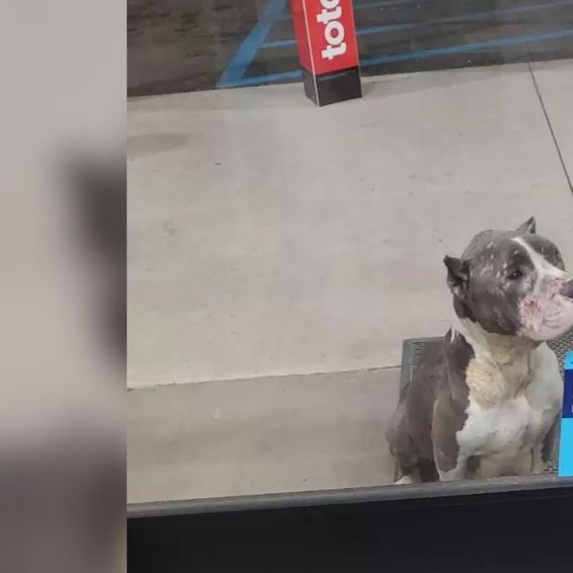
Question: In this picture, how far from the camera is the gray and white dog at x=492, y=363?
[a] 2.68 m [b] 1.48 m
Answer: [a]

